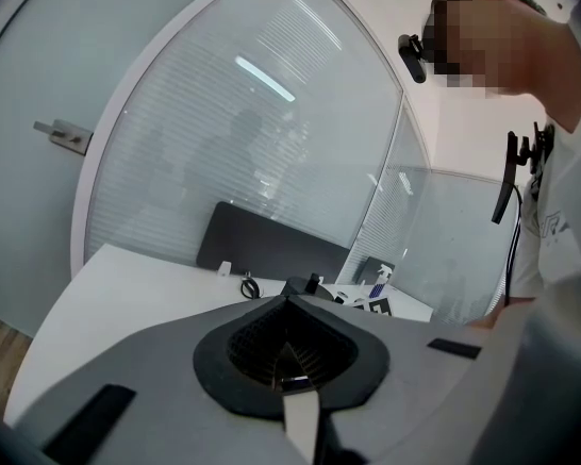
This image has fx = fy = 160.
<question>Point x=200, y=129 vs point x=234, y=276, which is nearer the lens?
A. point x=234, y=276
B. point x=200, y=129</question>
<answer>B</answer>
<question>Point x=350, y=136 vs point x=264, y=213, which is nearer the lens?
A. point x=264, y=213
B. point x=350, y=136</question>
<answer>A</answer>
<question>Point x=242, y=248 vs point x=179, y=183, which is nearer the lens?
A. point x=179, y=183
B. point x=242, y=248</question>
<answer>A</answer>
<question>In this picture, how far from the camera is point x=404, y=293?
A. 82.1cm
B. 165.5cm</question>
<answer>B</answer>
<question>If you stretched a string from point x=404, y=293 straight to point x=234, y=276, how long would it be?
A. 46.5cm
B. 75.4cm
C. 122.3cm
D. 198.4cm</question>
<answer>D</answer>
